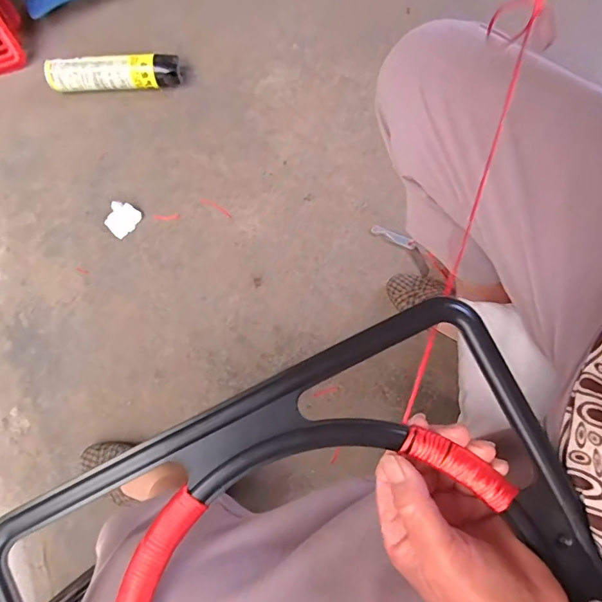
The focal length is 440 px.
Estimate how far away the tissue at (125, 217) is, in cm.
87.0
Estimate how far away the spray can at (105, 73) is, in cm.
92.7
